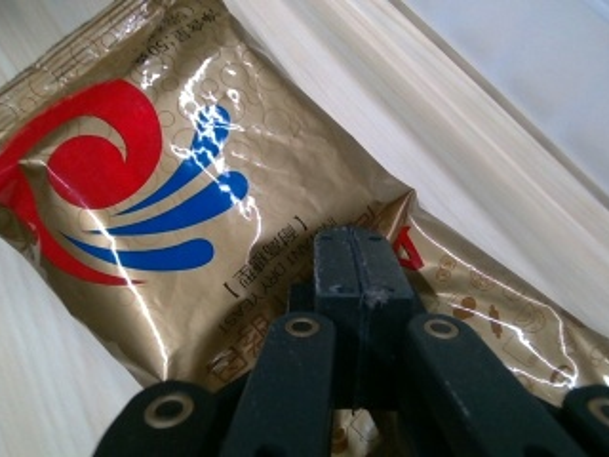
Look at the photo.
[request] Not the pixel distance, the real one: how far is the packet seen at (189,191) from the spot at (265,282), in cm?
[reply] 2.6 cm
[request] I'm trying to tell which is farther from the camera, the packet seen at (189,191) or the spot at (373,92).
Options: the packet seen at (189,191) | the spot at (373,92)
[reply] the spot at (373,92)
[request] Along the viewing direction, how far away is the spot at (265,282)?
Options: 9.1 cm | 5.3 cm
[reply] 9.1 cm
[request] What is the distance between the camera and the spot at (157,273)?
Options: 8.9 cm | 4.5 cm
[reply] 8.9 cm
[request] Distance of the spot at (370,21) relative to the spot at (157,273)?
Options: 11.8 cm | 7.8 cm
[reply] 11.8 cm
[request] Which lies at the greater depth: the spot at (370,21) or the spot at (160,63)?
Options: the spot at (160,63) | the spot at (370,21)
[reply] the spot at (370,21)
